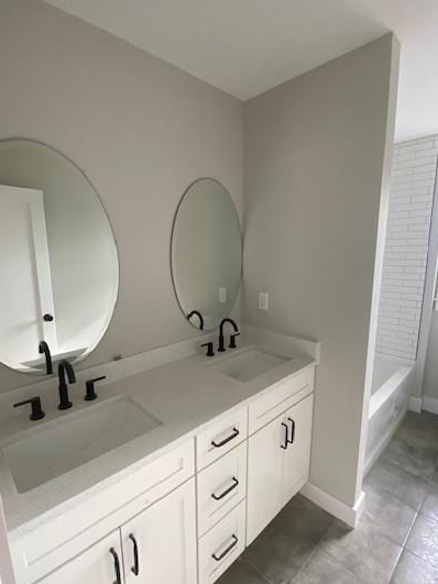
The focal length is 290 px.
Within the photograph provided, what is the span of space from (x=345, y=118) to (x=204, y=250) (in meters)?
0.96

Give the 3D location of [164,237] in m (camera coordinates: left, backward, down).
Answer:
(0.30, -1.55, -0.29)

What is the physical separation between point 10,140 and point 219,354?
1402 mm

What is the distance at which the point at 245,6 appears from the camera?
1.15 meters

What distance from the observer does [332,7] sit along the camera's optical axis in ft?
3.84

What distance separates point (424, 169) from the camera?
256cm

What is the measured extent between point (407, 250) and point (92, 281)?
265cm

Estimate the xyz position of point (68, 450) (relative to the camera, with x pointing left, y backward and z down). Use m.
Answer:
(0.59, -1.10, 0.62)

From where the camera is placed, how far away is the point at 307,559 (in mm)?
1433

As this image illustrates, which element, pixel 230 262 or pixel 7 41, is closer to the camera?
pixel 7 41

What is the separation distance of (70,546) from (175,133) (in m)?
1.73

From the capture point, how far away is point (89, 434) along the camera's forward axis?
3.80ft

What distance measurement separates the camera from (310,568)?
4.56ft

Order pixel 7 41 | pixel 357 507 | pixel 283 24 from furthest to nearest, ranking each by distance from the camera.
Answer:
pixel 357 507, pixel 283 24, pixel 7 41

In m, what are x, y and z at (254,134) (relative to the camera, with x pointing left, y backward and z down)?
(-0.22, -1.84, -0.97)

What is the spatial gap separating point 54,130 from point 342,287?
1.49 metres

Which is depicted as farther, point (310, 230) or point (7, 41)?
point (310, 230)

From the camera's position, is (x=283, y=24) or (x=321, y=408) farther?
(x=321, y=408)

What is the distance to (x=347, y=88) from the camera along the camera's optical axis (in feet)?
4.74

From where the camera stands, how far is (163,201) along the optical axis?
5.02 ft

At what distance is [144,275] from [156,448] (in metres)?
0.83

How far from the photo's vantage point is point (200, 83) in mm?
1628

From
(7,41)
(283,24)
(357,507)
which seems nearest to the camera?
(7,41)
